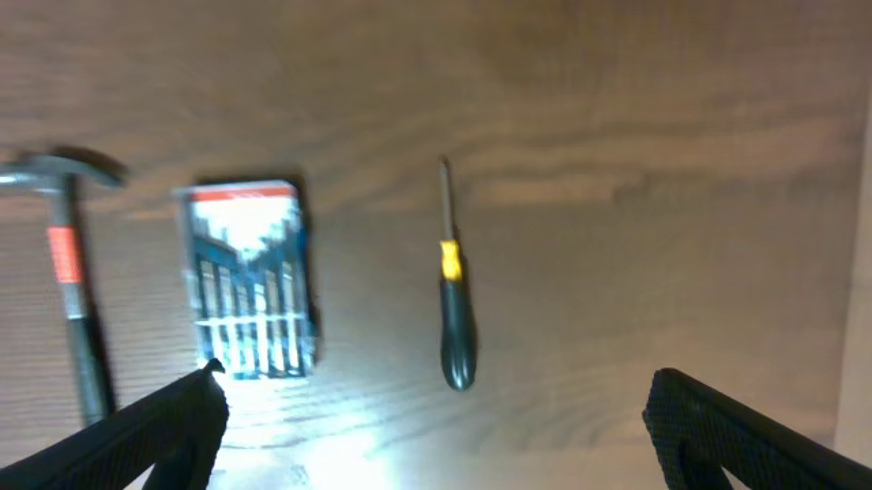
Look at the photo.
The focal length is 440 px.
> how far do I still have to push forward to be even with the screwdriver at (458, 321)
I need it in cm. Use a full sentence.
The forward distance from the fingertips along the tool axis to the screwdriver at (458, 321) is 17.2 cm.
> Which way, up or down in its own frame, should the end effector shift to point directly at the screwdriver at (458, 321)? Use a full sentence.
In the gripper's frame, pointing straight at the screwdriver at (458, 321) requires the gripper to move down.
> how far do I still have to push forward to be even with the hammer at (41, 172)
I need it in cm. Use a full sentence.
The forward distance from the fingertips along the tool axis to the hammer at (41, 172) is 19.4 cm.
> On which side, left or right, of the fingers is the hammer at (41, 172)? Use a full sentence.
Relative to my fingers, the hammer at (41, 172) is on my left.
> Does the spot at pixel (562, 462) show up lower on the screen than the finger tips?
Yes.
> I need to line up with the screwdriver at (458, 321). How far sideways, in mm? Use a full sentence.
Laterally, the screwdriver at (458, 321) lies away from the gripper tips by 16 mm right.
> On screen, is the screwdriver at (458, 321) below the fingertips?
No.
